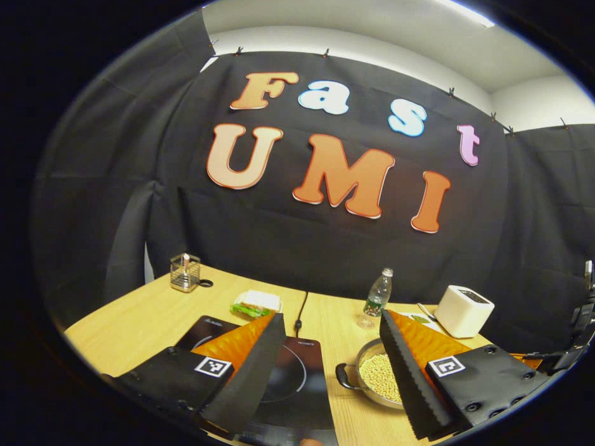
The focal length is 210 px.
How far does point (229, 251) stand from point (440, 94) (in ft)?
4.423

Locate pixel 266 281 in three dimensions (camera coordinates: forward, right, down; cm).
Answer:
(83.0, -13.9, 28.2)

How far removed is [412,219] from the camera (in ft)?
2.296

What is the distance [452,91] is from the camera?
630 mm

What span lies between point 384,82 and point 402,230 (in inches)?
31.58

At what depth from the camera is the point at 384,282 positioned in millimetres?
511

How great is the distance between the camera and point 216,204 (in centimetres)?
81.3

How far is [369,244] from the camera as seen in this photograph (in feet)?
2.408

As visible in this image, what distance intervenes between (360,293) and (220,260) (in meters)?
0.620

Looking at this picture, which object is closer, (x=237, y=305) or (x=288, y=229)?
(x=237, y=305)

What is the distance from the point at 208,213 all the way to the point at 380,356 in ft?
2.732

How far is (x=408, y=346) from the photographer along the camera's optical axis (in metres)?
0.078

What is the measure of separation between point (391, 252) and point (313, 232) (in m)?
0.318

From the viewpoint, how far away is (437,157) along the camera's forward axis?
66.2cm

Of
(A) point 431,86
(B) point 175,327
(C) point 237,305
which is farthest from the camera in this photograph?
(A) point 431,86

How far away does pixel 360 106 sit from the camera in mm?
704

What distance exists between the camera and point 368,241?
0.733 meters

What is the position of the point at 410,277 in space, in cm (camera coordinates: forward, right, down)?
(71.9, 46.5, 26.3)

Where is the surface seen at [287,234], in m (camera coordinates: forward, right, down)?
(0.790, -0.040, 0.052)

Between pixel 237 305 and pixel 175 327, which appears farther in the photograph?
pixel 237 305

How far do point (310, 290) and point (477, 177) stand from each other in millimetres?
963

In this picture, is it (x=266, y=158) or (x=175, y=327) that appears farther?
(x=266, y=158)

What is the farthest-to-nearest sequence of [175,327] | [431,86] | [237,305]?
[431,86] > [237,305] > [175,327]
